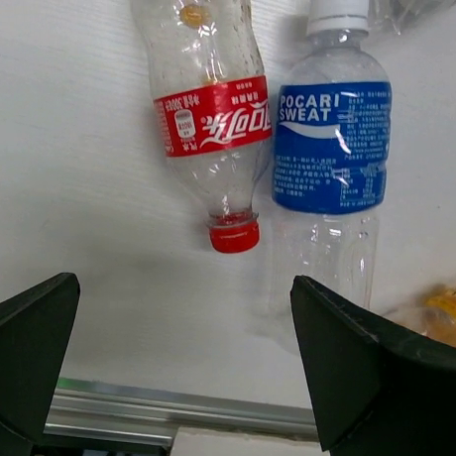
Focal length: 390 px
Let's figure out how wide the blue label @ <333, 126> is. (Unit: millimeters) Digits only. 59
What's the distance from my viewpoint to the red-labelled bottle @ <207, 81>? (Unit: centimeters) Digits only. 18.2
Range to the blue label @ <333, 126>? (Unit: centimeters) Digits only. 19.3
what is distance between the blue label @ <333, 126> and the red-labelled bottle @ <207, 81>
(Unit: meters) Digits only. 0.067
